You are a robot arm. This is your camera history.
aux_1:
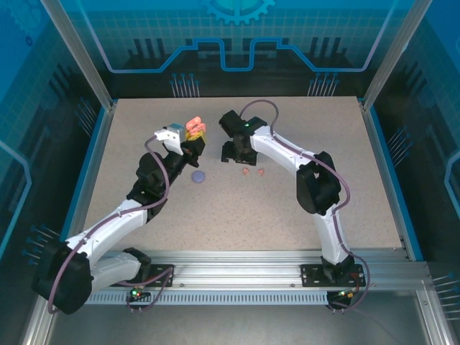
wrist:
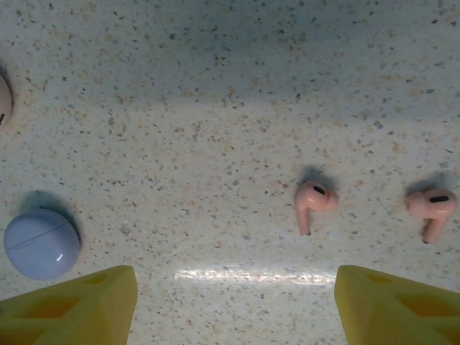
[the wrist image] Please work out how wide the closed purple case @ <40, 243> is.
46 mm
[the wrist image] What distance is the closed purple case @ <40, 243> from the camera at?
178 mm
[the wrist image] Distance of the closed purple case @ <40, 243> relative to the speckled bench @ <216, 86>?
148 mm
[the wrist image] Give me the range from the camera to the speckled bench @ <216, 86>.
158 mm
